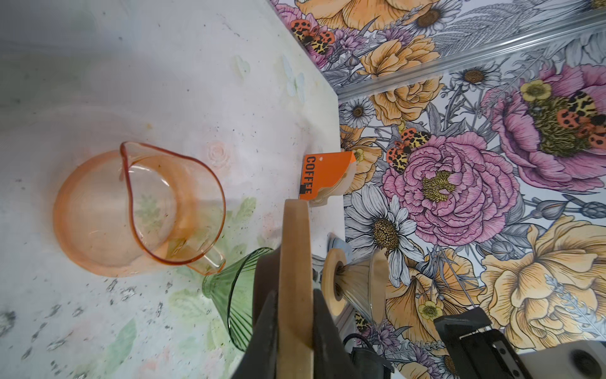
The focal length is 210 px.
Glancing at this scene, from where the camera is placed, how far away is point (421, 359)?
691 millimetres

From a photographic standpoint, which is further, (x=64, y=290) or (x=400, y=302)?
(x=400, y=302)

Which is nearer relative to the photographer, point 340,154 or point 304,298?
point 304,298

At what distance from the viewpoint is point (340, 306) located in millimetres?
360

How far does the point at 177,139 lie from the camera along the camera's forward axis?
0.248m

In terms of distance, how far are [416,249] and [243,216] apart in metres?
0.646

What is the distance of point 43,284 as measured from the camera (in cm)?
15.2

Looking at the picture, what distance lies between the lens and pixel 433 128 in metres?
0.719

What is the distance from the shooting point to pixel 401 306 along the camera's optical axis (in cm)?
73.0

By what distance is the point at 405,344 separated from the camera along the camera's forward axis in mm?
717

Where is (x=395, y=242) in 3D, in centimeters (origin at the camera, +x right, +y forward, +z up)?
(35.3, 75.2, -19.7)

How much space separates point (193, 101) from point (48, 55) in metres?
0.125

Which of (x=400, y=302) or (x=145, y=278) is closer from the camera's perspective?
(x=145, y=278)

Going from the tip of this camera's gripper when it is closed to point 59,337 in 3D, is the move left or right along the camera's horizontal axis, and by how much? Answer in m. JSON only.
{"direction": "left", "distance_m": 0.173}

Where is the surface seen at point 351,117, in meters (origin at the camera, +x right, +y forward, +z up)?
(0.226, 0.865, 0.246)

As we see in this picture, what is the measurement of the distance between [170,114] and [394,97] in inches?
30.57

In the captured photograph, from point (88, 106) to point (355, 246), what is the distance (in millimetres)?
812

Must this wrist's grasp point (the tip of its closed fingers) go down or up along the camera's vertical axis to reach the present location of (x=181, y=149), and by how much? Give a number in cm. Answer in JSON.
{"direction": "up", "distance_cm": 8.7}

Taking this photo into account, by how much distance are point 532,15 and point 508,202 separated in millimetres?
460

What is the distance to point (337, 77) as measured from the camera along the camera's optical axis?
2.562ft

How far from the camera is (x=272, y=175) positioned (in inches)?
15.96

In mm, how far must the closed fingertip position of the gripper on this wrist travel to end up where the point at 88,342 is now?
193

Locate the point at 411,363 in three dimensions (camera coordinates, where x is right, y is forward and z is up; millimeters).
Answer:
(384, 705, -561)

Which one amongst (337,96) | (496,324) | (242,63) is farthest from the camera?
(337,96)

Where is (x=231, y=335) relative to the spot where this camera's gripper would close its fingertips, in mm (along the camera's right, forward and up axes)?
(-57, 99, -79)

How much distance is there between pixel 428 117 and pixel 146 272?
84.5 cm

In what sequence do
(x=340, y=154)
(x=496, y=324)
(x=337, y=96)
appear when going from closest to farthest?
(x=340, y=154) → (x=496, y=324) → (x=337, y=96)
